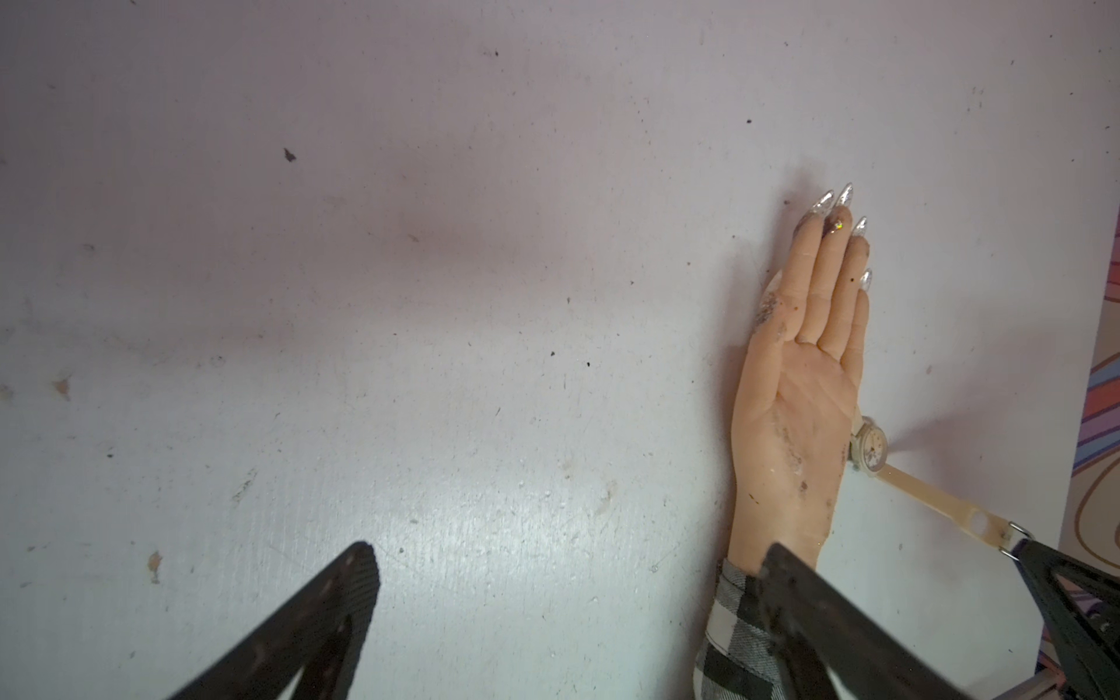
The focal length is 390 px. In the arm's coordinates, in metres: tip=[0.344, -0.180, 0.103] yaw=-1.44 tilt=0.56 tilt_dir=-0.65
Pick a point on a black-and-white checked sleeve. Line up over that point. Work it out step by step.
Black-and-white checked sleeve: pixel (737, 669)
Going straight down, the gripper lands at: (480, 451)
Error right in the image ≈ 0.126 m
Error up in the image ≈ -0.117 m
Image right, in the arm's axes = (cos(yaw), sin(yaw)) = (cos(-1.44), sin(-1.44)) = (0.130, -0.991)
Image up, in the arm's axes = (-sin(yaw), cos(yaw)) = (0.991, 0.130)
Move = error right × image right + error up × image up = 0.126 × (0.130, -0.991) + (-0.117) × (0.991, 0.130) = (-0.100, -0.140) m
Target = tip + move = (0.344, -0.180) + (-0.100, -0.140) = (0.244, -0.320) m
Length of the move = √((-0.100)² + (-0.140)²) = 0.172 m
Lined up before the move (within 0.02 m)? 0.172 ≥ 0.02, so no
